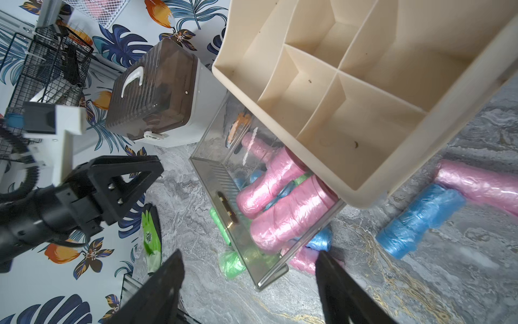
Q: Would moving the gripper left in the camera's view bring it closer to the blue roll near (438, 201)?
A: no
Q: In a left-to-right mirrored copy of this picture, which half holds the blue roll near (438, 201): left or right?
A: left
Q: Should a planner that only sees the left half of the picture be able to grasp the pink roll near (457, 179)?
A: no
